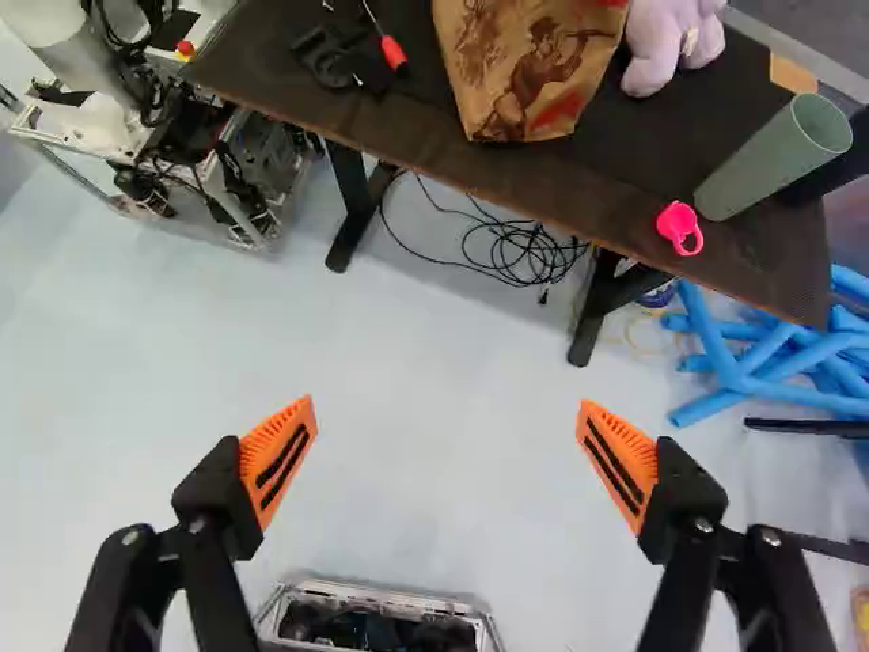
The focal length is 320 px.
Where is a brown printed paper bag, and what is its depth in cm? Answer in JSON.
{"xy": [528, 65], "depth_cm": 40.1}
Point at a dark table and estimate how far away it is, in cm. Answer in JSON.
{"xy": [387, 133], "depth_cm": 50.8}
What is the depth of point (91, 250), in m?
1.05
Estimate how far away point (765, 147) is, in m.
0.40
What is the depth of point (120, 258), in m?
1.05
